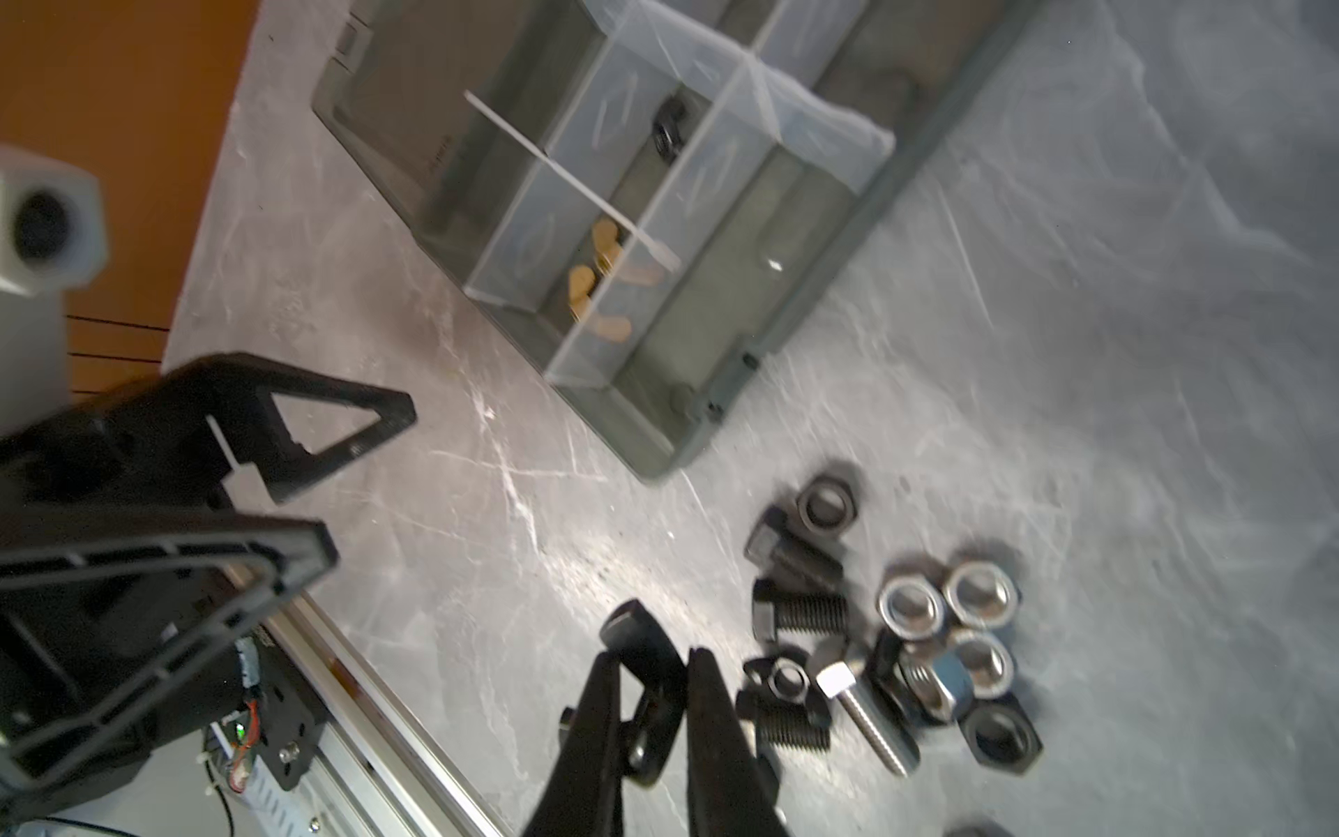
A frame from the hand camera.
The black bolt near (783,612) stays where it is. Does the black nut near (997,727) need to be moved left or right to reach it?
left

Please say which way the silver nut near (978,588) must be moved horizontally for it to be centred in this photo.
left

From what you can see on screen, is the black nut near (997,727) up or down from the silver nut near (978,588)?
down

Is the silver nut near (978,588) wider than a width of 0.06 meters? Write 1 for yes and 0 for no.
0

